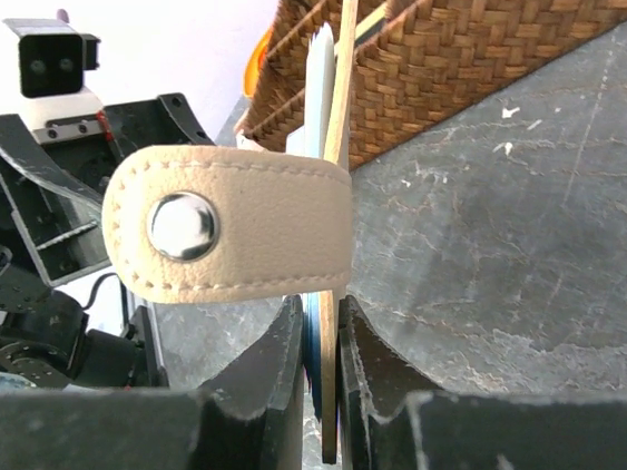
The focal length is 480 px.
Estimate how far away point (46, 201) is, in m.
0.276
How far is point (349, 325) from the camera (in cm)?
11.4
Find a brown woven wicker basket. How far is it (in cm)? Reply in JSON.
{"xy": [472, 33], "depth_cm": 25.4}
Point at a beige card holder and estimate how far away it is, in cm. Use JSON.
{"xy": [275, 195], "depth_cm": 7.9}
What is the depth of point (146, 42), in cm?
69.3
